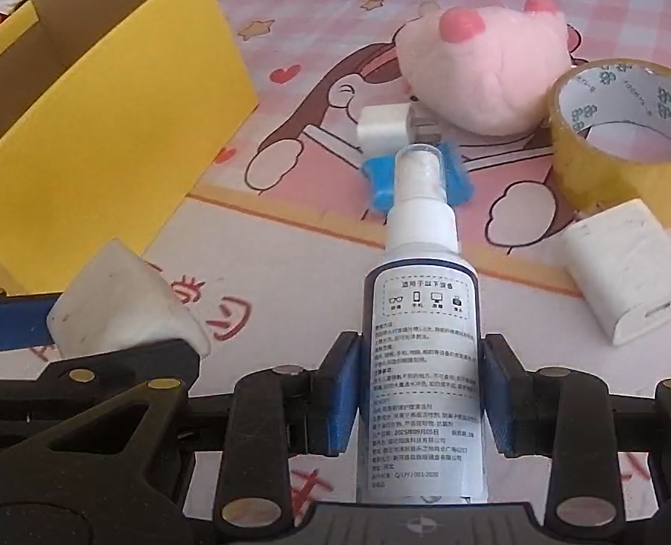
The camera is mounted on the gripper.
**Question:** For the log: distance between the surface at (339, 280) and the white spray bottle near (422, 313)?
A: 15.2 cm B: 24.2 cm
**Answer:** A

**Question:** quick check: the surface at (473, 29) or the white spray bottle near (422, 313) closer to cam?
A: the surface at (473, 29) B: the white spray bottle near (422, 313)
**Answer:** B

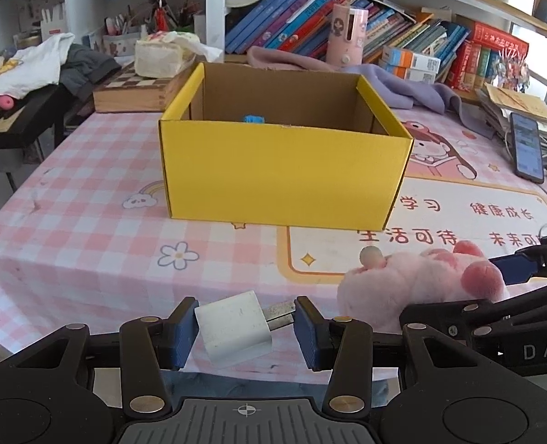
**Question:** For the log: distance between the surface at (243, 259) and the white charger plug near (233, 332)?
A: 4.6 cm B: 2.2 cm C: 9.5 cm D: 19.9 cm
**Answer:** D

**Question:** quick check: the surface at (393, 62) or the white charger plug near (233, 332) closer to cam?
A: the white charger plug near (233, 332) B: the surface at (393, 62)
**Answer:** A

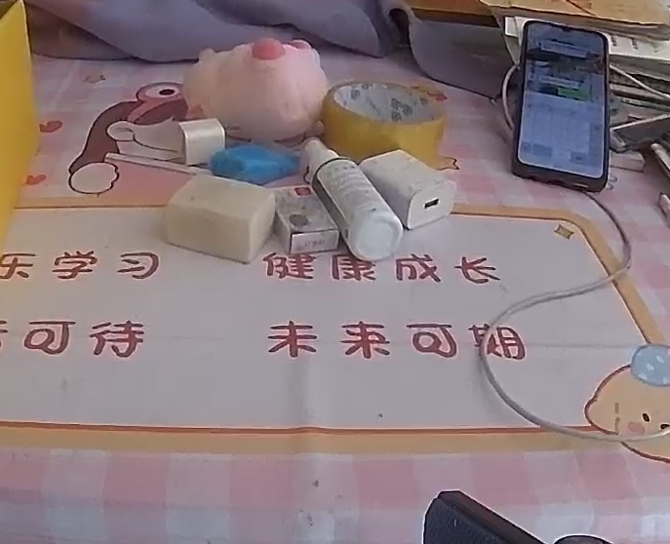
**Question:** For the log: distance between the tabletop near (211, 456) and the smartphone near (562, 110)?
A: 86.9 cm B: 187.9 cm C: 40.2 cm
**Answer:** C

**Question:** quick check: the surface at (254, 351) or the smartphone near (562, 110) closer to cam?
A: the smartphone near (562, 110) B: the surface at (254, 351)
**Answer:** B

